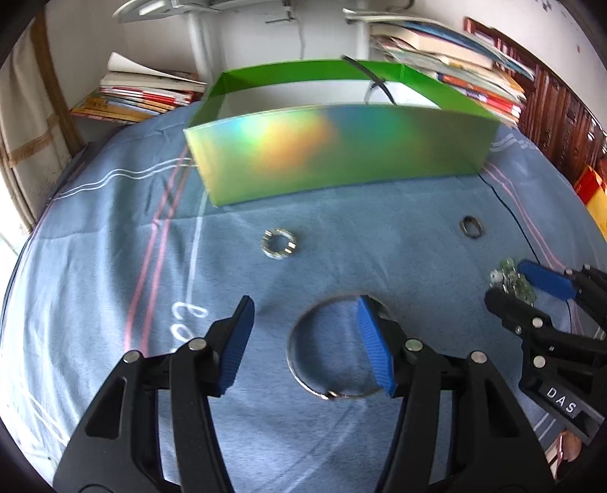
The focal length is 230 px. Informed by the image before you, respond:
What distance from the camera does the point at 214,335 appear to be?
3.11 inches

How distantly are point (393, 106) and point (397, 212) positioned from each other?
0.08 m

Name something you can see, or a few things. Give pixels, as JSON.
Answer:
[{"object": "silver bangle", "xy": [334, 390]}]

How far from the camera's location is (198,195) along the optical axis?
192mm

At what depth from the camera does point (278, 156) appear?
152mm

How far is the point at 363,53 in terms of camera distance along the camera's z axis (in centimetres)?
36.3

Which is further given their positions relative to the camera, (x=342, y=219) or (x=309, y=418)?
(x=342, y=219)

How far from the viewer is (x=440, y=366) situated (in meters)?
0.06

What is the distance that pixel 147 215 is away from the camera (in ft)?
0.60

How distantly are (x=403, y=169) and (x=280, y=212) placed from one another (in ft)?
0.36

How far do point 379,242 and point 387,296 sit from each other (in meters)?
0.04

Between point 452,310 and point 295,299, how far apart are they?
98mm

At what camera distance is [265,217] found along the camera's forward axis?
171 millimetres

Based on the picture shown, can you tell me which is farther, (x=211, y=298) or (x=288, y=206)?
(x=288, y=206)

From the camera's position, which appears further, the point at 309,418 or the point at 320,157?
the point at 320,157

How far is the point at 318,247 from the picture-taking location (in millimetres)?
153

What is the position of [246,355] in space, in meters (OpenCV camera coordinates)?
(-0.030, 0.062, 0.112)

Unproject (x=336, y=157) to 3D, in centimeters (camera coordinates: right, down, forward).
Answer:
(2.5, -6.0, 16.1)
